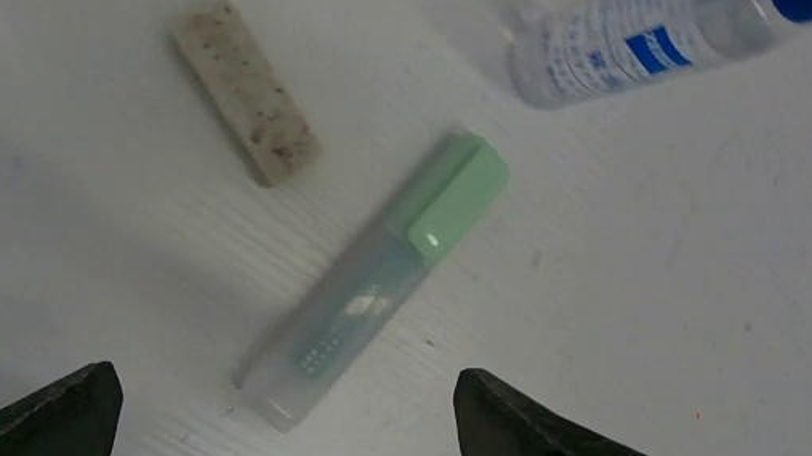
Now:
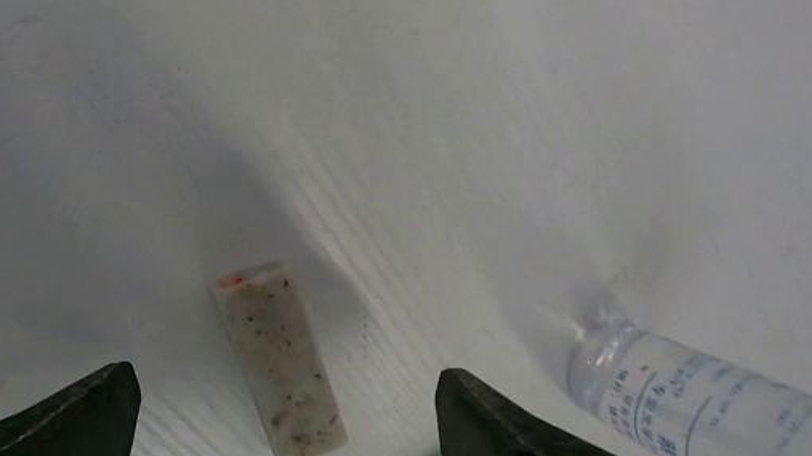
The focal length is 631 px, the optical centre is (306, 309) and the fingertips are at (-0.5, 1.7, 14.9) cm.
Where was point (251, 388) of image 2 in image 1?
[224, 110]
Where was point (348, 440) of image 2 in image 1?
[324, 149]
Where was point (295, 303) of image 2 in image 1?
[240, 25]
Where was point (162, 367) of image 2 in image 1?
[141, 115]
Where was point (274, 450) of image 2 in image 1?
[262, 165]
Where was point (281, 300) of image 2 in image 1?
[227, 24]
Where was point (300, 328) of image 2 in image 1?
[251, 48]
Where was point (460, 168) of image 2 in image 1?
out of view
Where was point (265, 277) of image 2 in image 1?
[208, 7]
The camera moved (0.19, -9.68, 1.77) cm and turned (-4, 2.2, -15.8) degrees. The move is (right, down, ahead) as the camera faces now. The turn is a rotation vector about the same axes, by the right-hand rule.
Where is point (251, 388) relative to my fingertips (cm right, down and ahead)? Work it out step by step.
Same point in image 1: (224, 110)
Lens distortion: small
Corrected for the turn = (224, 110) rotated by (4, -2.2, 15.8) degrees = (262, 41)
Disparity in y = 41 − 388 = -347 px
Pixels from centre = 41 − 309 = -268 px
Depth = (focal length × move down − pixels from centre × move ahead) / disparity = (631 × (-9.68) − (-268) × 1.77) / (-347) = (-6108.08 − (-474.36)) / (-347) = -5633.72 / (-347) = 16.2 cm
Right of the camera = (x − centre x) × depth / focal length = (251 − 306) × 16.2 / 631 = -1.4 cm
Down from the camera = (y − centre y) × depth / focal length = (388 − 309) × 16.2 / 631 = 2.0 cm
Offset = (right, down, depth) − fingertips = (-1.4, 2.0, 16.2) − (-0.5, 1.7, 14.9) = (-0.9, 0.3, 1.3) cm
Between the fingers? maybe
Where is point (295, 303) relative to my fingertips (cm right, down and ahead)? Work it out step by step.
Same point in image 1: (240, 25)
Lens distortion: small
Corrected for the turn = (240, 25) rotated by (4, -2.2, 15.8) degrees = (302, -41)
Disparity in y = -41 − 303 = -344 px
Pixels from centre = -41 − 309 = -350 px
Depth = (focal length × move down − pixels from centre × move ahead) / disparity = (631 × (-9.68) − (-350) × 1.77) / (-344) = (-6108.08 − (-619.5)) / (-344) = -5488.58 / (-344) = 16.0 cm
Right of the camera = (x − centre x) × depth / focal length = (295 − 306) × 16.0 / 631 = -0.3 cm
Down from the camera = (y − centre y) × depth / focal length = (303 − 309) × 16.0 / 631 = -0.2 cm
Offset = (right, down, depth) − fingertips = (-0.3, -0.2, 16.0) − (-0.5, 1.7, 14.9) = (0.2, -1.9, 1.1) cm
Between the fingers? no
